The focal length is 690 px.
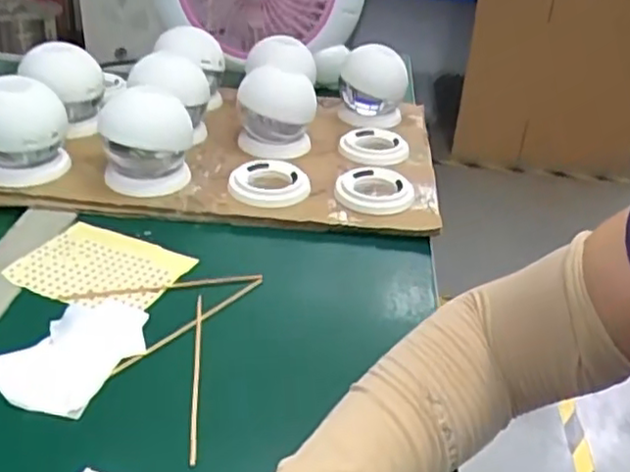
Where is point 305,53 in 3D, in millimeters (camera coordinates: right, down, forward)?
(-11, -221, 830)

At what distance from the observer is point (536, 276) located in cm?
38.4

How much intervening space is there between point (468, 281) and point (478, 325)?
250.5cm

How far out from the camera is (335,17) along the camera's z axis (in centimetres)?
95.9

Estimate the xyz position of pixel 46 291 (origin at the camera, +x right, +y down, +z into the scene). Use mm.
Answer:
(-192, 40, 508)

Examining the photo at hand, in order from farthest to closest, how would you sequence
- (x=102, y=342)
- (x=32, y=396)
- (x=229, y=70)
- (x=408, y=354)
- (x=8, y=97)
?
1. (x=229, y=70)
2. (x=8, y=97)
3. (x=102, y=342)
4. (x=32, y=396)
5. (x=408, y=354)

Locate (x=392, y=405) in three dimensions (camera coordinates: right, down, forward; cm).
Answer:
(3.9, 8.5, 34.1)

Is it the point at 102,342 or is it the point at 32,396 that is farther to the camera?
the point at 102,342

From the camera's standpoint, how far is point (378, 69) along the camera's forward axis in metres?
0.872

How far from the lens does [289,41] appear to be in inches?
30.88

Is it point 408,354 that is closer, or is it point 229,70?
point 408,354

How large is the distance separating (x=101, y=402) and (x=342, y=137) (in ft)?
1.335

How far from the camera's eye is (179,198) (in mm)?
611

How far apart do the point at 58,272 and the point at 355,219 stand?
0.798 feet

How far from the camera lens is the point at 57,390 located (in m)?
0.413

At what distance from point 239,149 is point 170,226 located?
0.140m

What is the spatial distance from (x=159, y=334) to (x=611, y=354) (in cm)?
28.4

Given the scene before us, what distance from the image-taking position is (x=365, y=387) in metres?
0.355

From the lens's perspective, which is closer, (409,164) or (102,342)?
(102,342)

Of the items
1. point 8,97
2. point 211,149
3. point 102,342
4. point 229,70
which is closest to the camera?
point 102,342

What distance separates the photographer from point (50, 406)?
15.97 inches

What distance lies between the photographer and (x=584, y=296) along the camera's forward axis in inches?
12.90

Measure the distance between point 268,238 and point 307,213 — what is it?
0.130 feet
